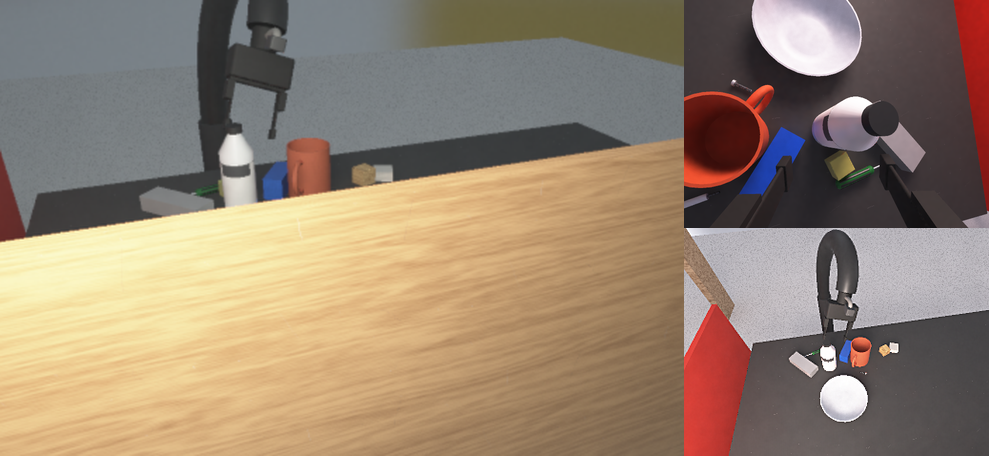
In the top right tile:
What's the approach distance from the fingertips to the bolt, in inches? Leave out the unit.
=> 4.3
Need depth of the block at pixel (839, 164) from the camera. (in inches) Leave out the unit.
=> 10.0
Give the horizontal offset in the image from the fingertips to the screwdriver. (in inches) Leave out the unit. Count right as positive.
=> 1.3
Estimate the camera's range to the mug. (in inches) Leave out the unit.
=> 9.2
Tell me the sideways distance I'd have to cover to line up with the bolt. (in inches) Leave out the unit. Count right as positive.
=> -5.7
